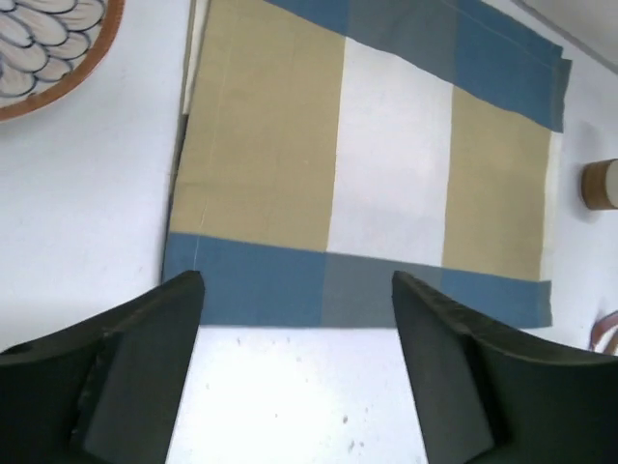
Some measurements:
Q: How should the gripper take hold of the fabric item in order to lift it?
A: Pinch an edge or corner gently.
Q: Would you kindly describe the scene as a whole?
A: A folded checked cloth lies on a white surface, with part of a round, patterned, brown-rimmed item at the upper left. Two dark gripper fingers extend into view from the bottom, and a small brown cylindrical object is partly visible at the right edge.
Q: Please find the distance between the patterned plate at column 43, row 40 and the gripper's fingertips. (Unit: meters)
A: roughly 0.225 meters
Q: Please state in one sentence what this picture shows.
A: The picture shows a folded cloth with blue, tan and white blocks of colour lying on a white surface, viewed from above between two dark gripper fingers.
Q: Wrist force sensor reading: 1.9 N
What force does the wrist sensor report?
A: 1.9 N
